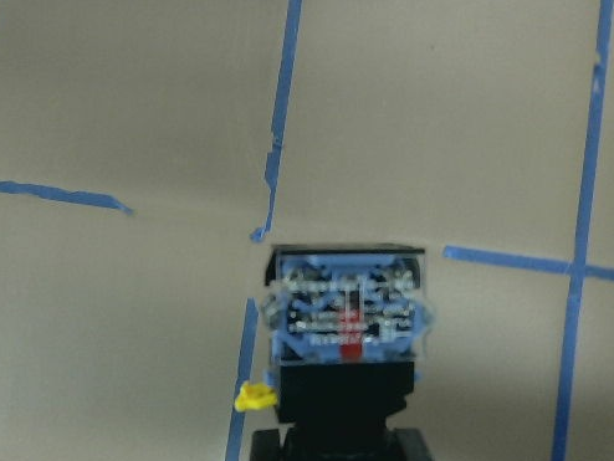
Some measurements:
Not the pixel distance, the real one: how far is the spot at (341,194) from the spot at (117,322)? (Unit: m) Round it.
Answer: Around 0.19 m, point to point.
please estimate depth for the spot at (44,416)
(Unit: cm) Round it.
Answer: Around 42 cm.
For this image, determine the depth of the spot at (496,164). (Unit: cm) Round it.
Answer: 44 cm.
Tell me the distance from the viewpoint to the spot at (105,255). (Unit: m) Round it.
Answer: I'd estimate 0.43 m.
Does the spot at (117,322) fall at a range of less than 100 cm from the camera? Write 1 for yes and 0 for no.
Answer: 1
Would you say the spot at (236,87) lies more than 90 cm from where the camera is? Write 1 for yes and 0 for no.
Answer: 0
